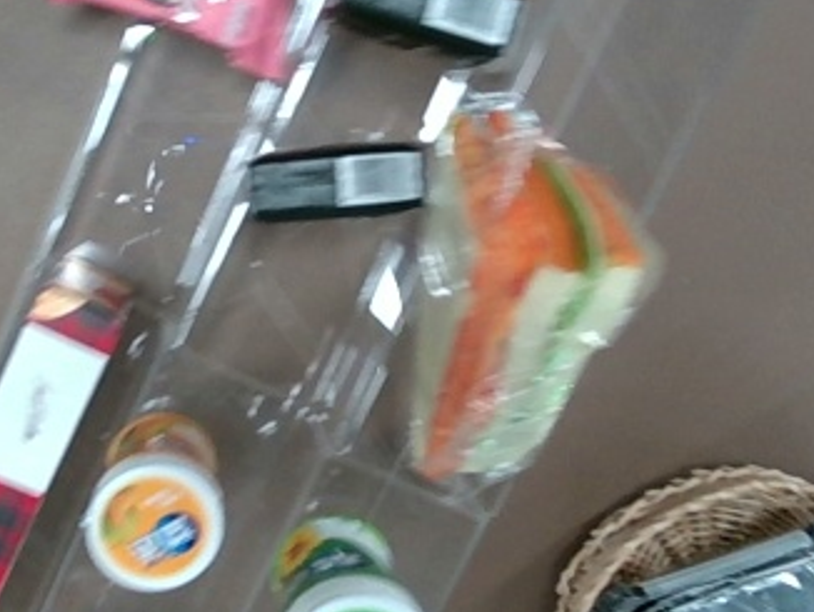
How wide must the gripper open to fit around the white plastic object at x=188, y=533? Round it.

roughly 6 centimeters

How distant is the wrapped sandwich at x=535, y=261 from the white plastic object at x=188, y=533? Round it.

roughly 18 centimeters

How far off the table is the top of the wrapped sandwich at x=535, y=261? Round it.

roughly 26 centimeters

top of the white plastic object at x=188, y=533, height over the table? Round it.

roughly 17 centimeters

